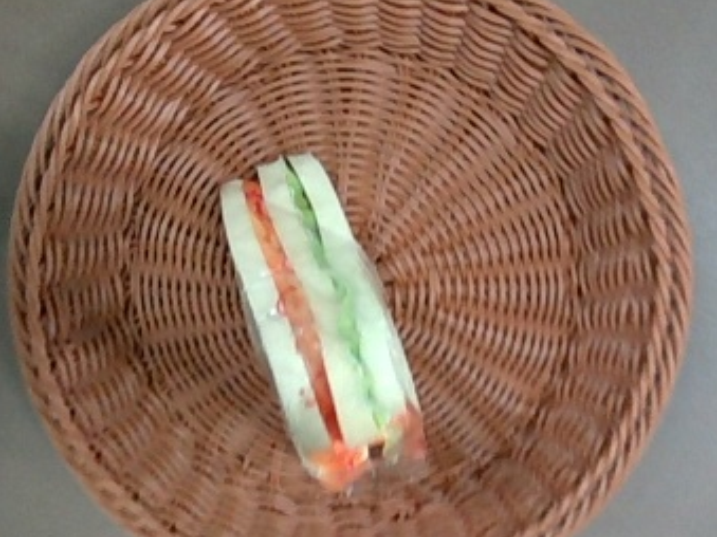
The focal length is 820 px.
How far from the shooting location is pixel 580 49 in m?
0.34

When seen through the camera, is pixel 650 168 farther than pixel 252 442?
No

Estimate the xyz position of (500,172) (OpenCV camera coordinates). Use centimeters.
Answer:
(6.6, -4.4, 38.5)

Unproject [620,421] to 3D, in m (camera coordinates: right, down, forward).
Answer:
(0.114, 0.067, 0.348)

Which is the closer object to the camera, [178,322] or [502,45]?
[502,45]

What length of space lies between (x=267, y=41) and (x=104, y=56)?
7.1 cm

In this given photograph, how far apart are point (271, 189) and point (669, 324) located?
179mm

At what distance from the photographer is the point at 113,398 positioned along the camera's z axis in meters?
0.39

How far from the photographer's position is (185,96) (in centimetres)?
38.5

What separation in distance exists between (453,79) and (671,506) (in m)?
0.24

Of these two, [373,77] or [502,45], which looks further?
[373,77]

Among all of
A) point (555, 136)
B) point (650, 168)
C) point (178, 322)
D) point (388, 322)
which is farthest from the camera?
point (178, 322)

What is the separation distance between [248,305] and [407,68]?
0.14m

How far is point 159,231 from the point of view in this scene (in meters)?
0.40

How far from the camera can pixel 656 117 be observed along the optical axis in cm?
39.4

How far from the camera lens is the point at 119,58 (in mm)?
349

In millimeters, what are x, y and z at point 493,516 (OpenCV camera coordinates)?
(64, 117, 373)

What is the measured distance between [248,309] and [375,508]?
5.32 inches

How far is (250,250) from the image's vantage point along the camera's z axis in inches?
13.41

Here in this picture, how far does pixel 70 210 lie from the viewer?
0.37m

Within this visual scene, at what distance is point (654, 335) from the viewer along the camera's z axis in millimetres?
344

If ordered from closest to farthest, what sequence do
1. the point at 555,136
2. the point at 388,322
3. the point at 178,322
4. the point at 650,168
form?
1. the point at 388,322
2. the point at 650,168
3. the point at 555,136
4. the point at 178,322

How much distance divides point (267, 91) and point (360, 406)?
16.9 cm
